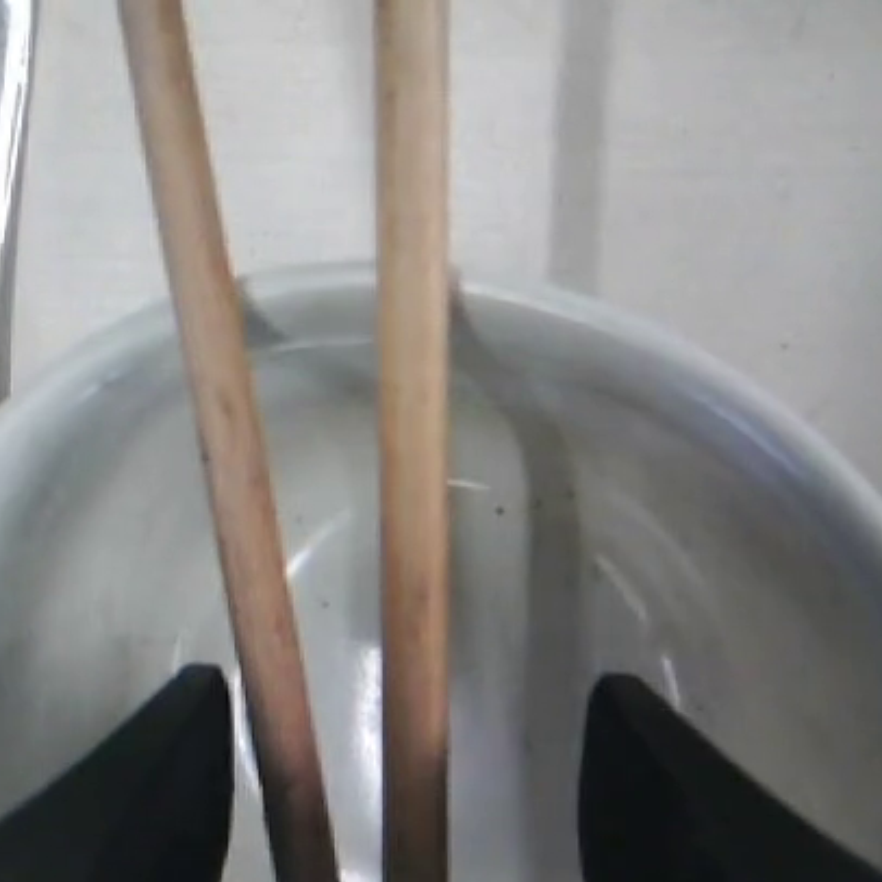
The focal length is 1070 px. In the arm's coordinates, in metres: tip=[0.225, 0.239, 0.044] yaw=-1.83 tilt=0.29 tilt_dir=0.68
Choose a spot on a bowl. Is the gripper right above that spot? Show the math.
Bowl: pixel (731, 565)
Where the gripper would land: (458, 642)
Gap right in the picture ≈ 0.037 m
Gap up in the picture ≈ 0.020 m
Picture right, in the arm's axes = (cos(yaw), sin(yaw)) = (cos(-1.83), sin(-1.83)) = (-0.256, -0.967)
Picture up, in the arm's axes = (-sin(yaw), cos(yaw)) = (0.967, -0.256)
Move = gap right × picture right + gap up × picture up = 0.037 × (-0.256, -0.967) + 0.020 × (0.967, -0.256) = (0.010, -0.041) m
Goal = tip + move = (0.225, 0.239) + (0.010, -0.041) = (0.235, 0.198) m
Length of the move = √(0.010² + (-0.041)²) = 0.042 m
Lined up (within 0.02 m)? 0.042 ≥ 0.02, so no
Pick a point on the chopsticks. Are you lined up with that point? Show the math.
Chopsticks: pixel (416, 435)
Where the gripper would land: (458, 642)
Gap right in the picture ≈ 0.002 m
Gap up in the picture ≈ 0.040 m
Picture right, in the arm's axes = (cos(yaw), sin(yaw)) = (cos(-1.83), sin(-1.83)) = (-0.256, -0.967)
Picture up, in the arm's axes = (-sin(yaw), cos(yaw)) = (0.967, -0.256)
Move = gap right × picture right + gap up × picture up = 0.002 × (-0.256, -0.967) + 0.040 × (0.967, -0.256) = (0.038, -0.012) m
Goal = tip + move = (0.225, 0.239) + (0.038, -0.012) = (0.263, 0.227) m
Length of the move = √(0.038² + (-0.012)²) = 0.040 m
Lined up (within 0.02 m)? 0.040 ≥ 0.02, so no
